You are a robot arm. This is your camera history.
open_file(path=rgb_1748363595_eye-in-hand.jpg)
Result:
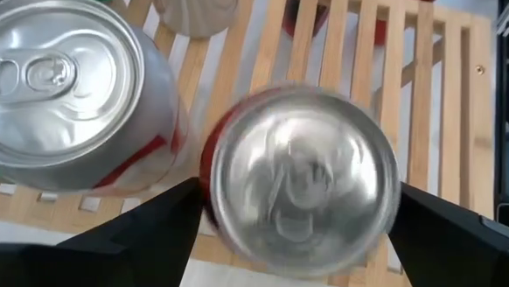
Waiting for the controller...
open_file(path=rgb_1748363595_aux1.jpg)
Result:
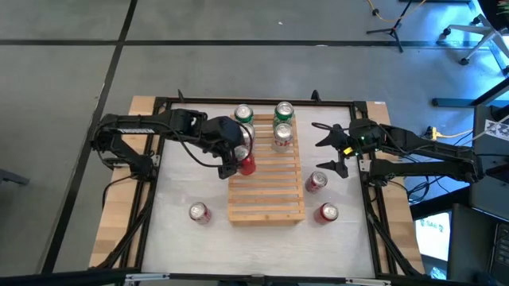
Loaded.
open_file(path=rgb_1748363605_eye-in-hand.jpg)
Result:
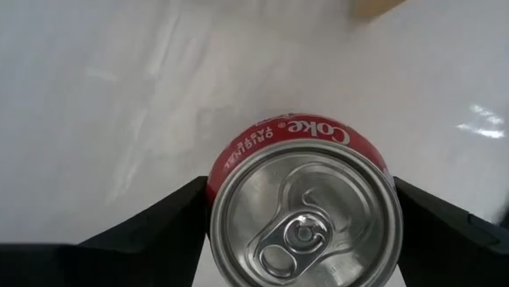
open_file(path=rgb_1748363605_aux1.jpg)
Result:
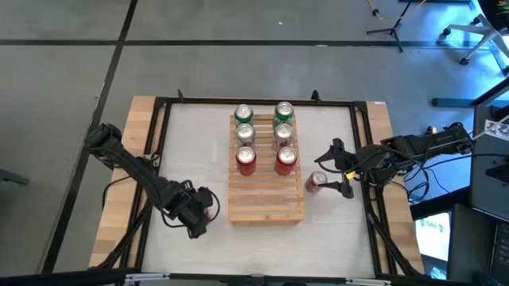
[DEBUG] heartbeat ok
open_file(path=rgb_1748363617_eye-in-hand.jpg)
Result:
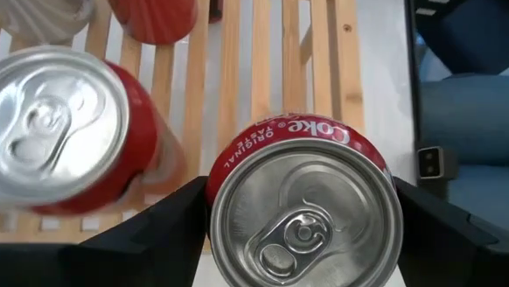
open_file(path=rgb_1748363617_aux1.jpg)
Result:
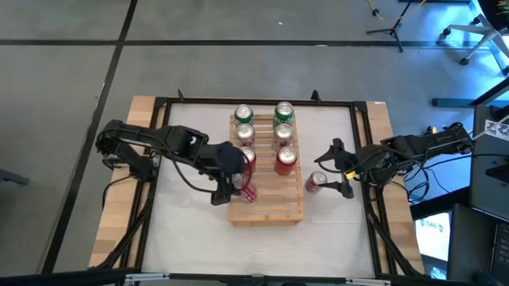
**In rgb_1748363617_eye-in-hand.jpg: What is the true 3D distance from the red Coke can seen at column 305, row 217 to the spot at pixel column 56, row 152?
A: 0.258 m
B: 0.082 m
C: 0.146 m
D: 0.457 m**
B

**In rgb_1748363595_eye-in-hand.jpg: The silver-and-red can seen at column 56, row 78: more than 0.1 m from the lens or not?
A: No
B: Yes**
A

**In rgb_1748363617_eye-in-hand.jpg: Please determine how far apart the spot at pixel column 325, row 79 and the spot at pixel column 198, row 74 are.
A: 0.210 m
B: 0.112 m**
B

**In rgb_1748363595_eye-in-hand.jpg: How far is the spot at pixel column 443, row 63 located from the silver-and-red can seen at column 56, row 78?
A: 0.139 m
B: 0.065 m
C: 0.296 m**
C

